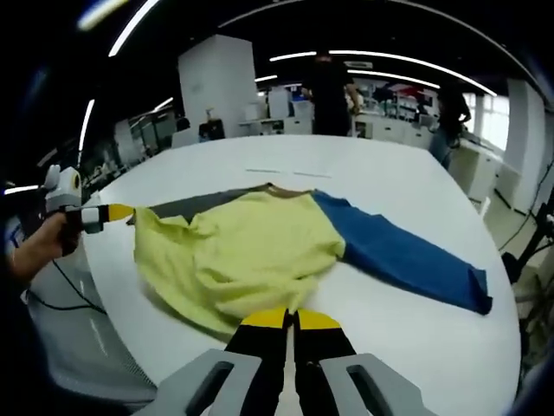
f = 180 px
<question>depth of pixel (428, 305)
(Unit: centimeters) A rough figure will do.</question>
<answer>Around 17 cm.</answer>
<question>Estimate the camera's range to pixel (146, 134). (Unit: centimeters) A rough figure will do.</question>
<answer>Somewhere near 355 cm.</answer>
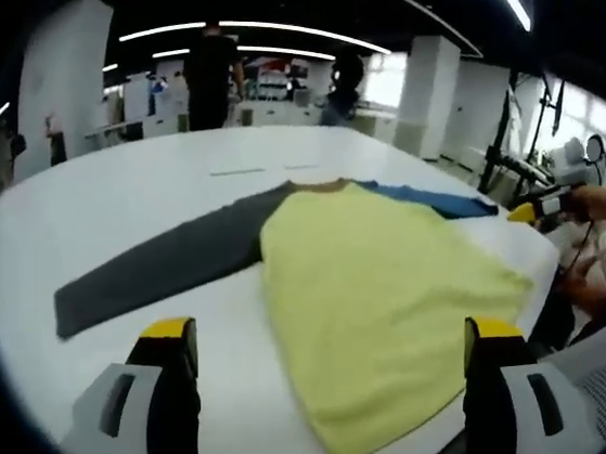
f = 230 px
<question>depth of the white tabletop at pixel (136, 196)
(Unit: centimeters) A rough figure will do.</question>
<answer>Around 39 cm.</answer>
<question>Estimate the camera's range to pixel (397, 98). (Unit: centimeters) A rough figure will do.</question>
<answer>Somewhere near 428 cm.</answer>
